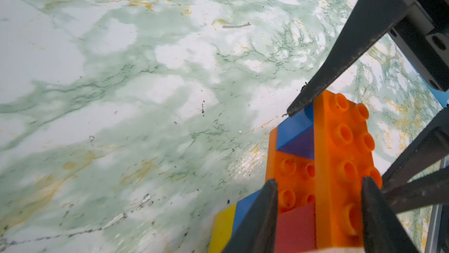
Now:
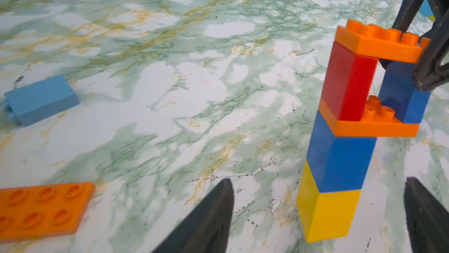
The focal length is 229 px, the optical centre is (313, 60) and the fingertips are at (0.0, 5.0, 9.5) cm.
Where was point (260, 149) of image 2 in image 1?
[130, 179]
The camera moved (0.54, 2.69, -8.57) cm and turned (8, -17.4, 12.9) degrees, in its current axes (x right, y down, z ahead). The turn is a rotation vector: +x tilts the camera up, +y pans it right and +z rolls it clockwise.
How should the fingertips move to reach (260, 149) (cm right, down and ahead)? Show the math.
In image 1: (130, 179)
Lens distortion: small
With the camera's turn undone = (130, 179) rotated by (-8, 17.4, -12.9) degrees = (243, 229)
Disparity in y = 229 - 149 = 80 px
Pixels from centre = 229 - 60 = 169 px
Depth = (focal length * move down - pixels from centre * move ahead) / disparity = (229 * 2.69 - 169 * (-8.57)) / 80 = (616.01 - (-1448.33)) / 80 = 2064.34 / 80 = 25.8 cm
Right of the camera: about -6.0 cm
Down from the camera: about 9.5 cm
Offset = (right, down, depth) - fingertips = (-6.0, 9.5, 25.8) - (0.0, 5.0, 9.5) = (-6.0, 4.5, 16.3) cm
Is that point where the fingertips would close? no
